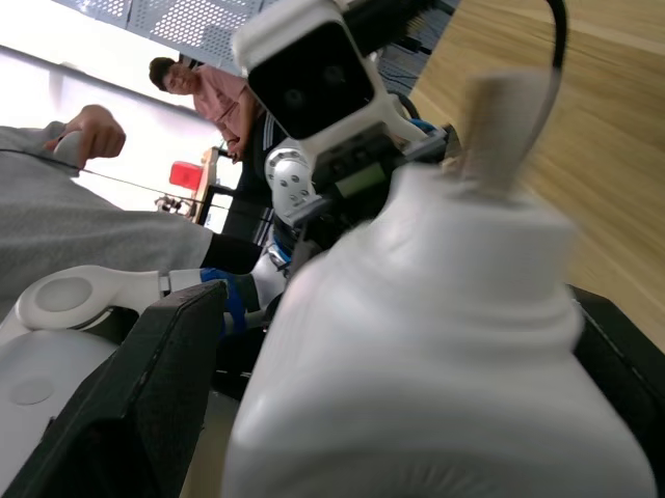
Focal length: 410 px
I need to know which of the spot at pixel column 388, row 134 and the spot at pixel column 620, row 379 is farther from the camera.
the spot at pixel column 388, row 134
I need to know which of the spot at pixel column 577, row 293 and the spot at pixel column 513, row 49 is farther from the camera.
the spot at pixel column 513, row 49
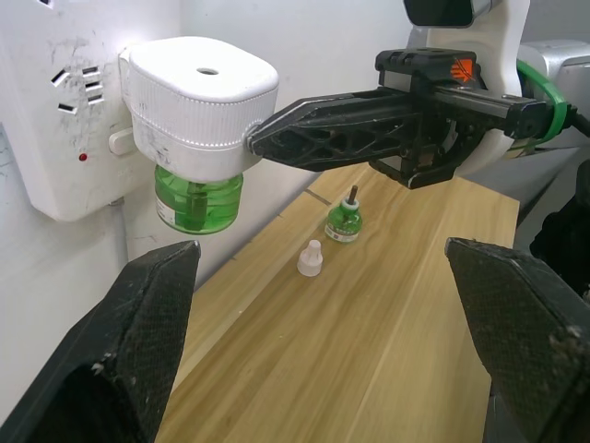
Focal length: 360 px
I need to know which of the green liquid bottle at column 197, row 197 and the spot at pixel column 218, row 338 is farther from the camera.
the spot at pixel column 218, row 338
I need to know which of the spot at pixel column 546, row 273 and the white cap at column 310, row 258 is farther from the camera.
the white cap at column 310, row 258
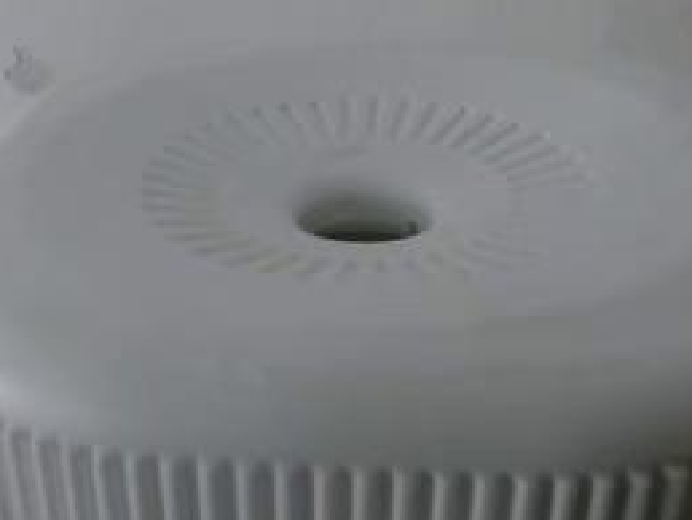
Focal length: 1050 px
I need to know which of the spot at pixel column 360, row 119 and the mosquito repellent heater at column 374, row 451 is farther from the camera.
the spot at pixel column 360, row 119
